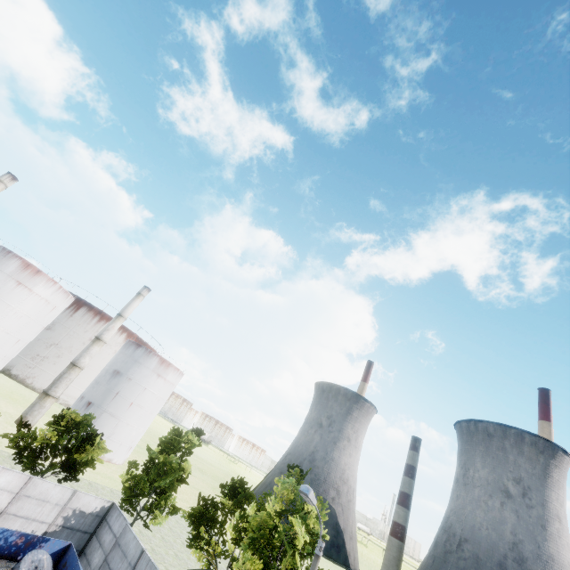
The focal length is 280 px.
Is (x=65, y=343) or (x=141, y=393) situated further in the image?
(x=65, y=343)

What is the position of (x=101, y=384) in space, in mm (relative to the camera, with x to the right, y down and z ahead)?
(-31367, 17019, 48844)

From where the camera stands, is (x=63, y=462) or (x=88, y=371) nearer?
(x=63, y=462)

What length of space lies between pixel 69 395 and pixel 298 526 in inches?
3168

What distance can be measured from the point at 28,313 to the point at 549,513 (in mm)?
103844

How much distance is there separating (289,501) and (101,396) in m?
44.6

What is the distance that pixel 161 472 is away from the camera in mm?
21625

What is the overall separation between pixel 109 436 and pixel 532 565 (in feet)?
268

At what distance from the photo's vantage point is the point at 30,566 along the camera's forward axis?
539 inches

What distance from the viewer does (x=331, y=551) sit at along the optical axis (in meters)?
73.4

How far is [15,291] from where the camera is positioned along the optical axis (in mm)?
38406

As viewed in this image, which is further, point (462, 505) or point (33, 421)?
point (462, 505)

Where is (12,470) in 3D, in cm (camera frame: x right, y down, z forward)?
(-1572, 1073, 1647)

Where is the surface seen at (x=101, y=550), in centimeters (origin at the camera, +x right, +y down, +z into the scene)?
(-1160, 1676, 1797)

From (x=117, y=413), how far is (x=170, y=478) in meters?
32.0

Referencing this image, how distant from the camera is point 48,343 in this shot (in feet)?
235

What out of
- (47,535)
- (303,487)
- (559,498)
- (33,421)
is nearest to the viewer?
(303,487)

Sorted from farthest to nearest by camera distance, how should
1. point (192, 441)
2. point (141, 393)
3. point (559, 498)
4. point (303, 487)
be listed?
point (559, 498), point (141, 393), point (192, 441), point (303, 487)

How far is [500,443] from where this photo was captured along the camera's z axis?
69000mm

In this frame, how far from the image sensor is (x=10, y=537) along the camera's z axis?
14.3m

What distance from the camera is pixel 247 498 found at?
69.5 feet

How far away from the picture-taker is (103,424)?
150ft

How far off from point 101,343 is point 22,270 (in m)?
14.8
